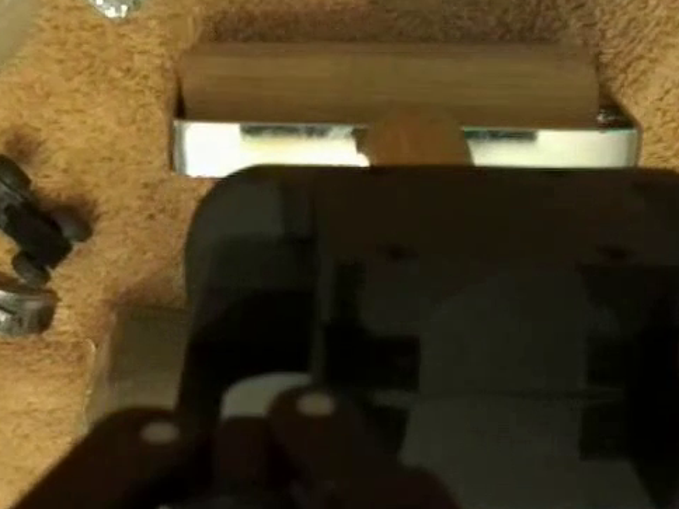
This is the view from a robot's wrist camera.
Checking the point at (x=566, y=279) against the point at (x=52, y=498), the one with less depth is the point at (x=52, y=498).
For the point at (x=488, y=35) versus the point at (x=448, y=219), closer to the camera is the point at (x=448, y=219).
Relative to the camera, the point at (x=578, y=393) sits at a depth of 15.2 cm.
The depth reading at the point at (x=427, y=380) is 14.9 cm.
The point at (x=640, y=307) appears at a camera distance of 14.9 cm.
